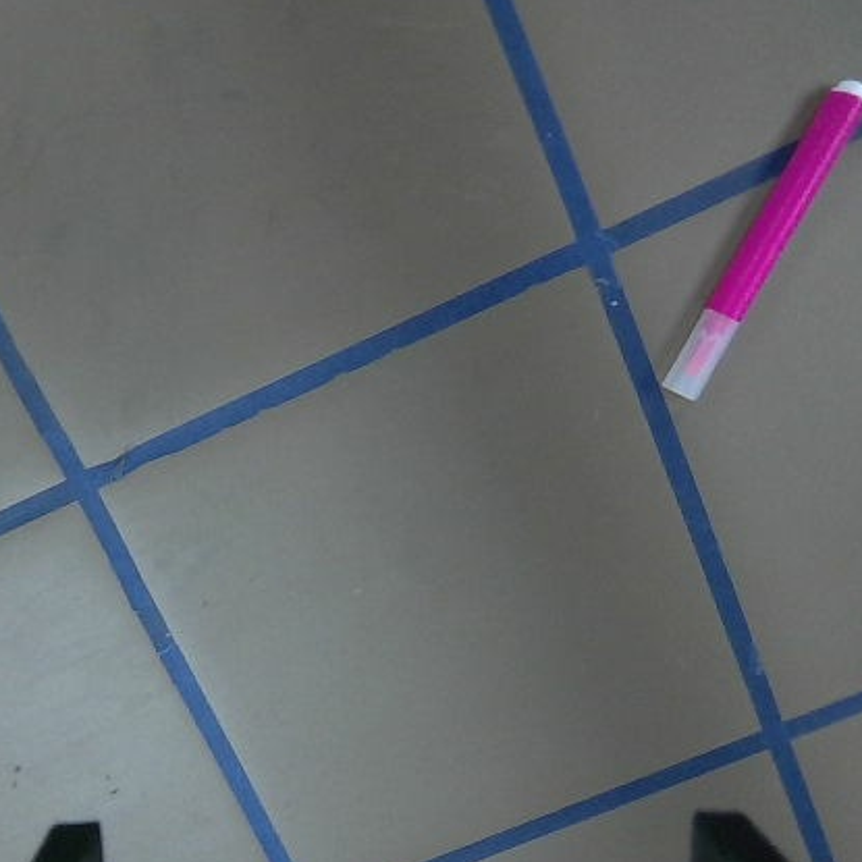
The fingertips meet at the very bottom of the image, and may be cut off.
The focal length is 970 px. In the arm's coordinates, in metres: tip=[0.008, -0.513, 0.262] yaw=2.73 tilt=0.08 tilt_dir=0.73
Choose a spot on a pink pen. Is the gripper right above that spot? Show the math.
Pink pen: pixel (840, 117)
Spot straight below the gripper: (369, 510)
Gap right in the picture: about 0.181 m
Gap up in the picture: about 0.155 m
Picture right, in the arm's axes = (cos(yaw), sin(yaw)) = (cos(2.73), sin(2.73)) = (-0.916, 0.400)
Picture up, in the arm's axes = (-sin(yaw), cos(yaw)) = (-0.400, -0.916)
Move = gap right * picture right + gap up * picture up = 0.181 * (-0.916, 0.400) + 0.155 * (-0.400, -0.916) = (-0.228, -0.070) m
New position = tip + move = (0.008, -0.513) + (-0.228, -0.070) = (-0.220, -0.583) m
Length of the move = sqrt((-0.228)^2 + (-0.070)^2) = 0.239 m
Lined up (within 0.02 m)? 0.239 >= 0.02, so no
